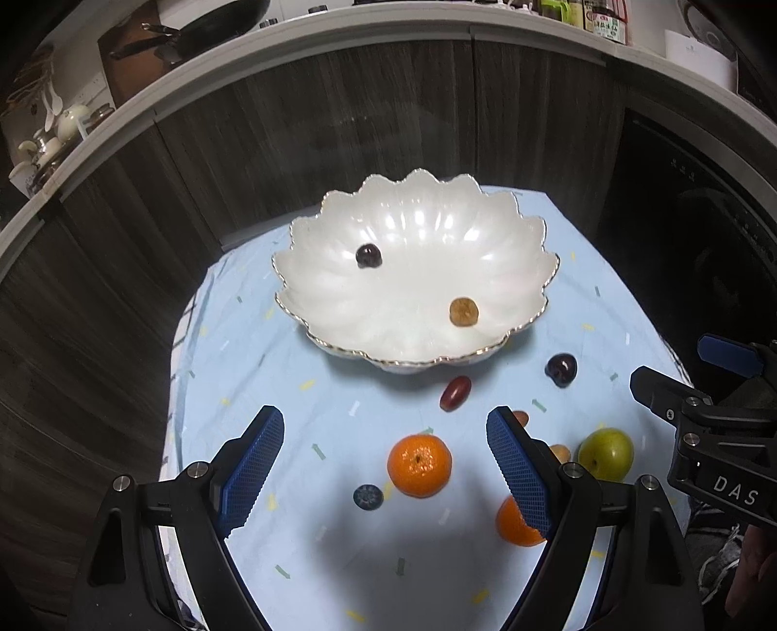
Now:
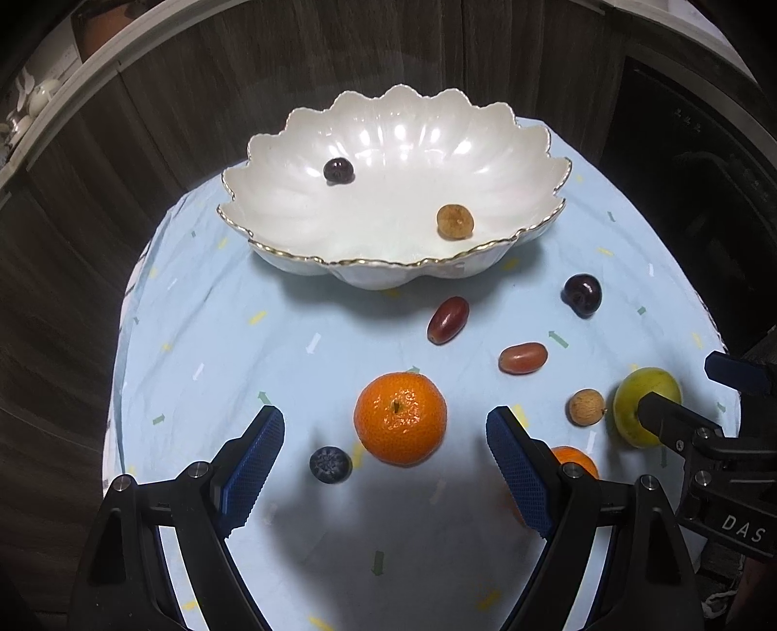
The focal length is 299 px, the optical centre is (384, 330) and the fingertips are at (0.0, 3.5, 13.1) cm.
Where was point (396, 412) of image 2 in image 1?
[417, 462]
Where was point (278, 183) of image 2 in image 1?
[319, 265]
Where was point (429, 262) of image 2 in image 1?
[442, 360]
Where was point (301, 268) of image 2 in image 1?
[346, 356]
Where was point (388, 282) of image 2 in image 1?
[412, 371]
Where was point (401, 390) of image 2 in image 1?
[421, 447]
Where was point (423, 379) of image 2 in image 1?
[436, 439]
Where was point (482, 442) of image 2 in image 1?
[477, 484]
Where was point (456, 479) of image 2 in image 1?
[457, 508]
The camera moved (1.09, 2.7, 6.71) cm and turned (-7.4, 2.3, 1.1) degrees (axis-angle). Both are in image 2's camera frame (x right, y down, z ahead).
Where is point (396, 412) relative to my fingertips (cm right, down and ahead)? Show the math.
Match in image 1: (417, 462)
Lens distortion: too large to triangulate
Estimated depth ≈ 13.4 cm
Right of the camera = (x − centre x) × depth / focal length = (396 − 384) × 13.4 / 299 = 0.5 cm
Down from the camera = (y − centre y) × depth / focal length = (412 − 330) × 13.4 / 299 = 3.7 cm
Offset = (right, down, depth) − fingertips = (0.5, 3.7, 13.4) − (0.0, 3.5, 13.1) = (0.5, 0.2, 0.3) cm
Would the fingertips close on that exact spot? yes
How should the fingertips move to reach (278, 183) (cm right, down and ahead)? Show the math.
Match in image 1: (319, 265)
Lens distortion: too large to triangulate
Estimated depth ≈ 25.4 cm
Right of the camera ≈ -10.4 cm
Down from the camera ≈ -14.4 cm
Offset = (right, down, depth) − fingertips = (-10.4, -14.4, 25.4) − (0.0, 3.5, 13.1) = (-10.4, -17.9, 12.3) cm
Would the fingertips close on that exact spot? no
